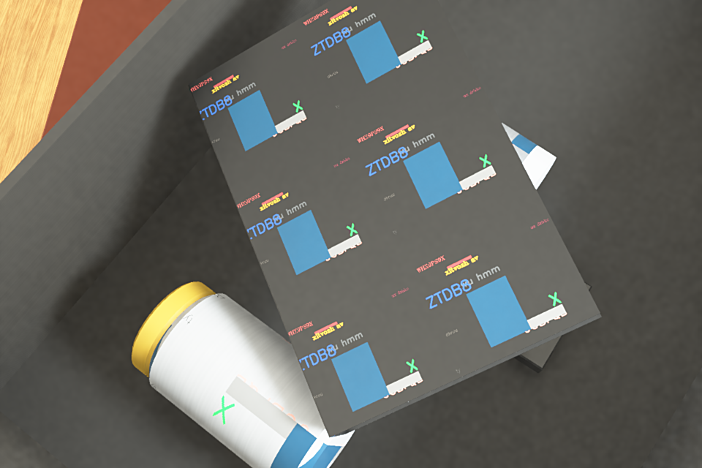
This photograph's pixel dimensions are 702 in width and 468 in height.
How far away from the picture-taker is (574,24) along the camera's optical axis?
668mm

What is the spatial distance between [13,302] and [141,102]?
5.93 inches

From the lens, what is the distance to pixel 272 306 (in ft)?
1.96

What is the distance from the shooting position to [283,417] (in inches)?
18.58

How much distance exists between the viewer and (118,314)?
0.59 m

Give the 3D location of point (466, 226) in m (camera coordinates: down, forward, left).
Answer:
(-0.004, 0.442, -0.062)

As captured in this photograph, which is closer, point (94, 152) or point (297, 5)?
point (94, 152)

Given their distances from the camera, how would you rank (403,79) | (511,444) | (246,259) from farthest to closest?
(246,259)
(511,444)
(403,79)

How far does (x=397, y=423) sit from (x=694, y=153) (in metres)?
0.31

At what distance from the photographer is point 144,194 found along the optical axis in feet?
1.93

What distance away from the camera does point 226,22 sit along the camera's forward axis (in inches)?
21.26

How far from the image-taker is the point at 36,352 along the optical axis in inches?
23.10

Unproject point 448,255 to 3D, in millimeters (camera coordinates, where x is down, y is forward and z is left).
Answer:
(12, 442, -52)

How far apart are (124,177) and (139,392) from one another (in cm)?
15.1

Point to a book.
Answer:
(386, 207)

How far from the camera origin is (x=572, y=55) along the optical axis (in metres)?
0.66

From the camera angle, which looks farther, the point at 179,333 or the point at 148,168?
the point at 148,168

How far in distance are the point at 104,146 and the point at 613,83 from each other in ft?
1.28
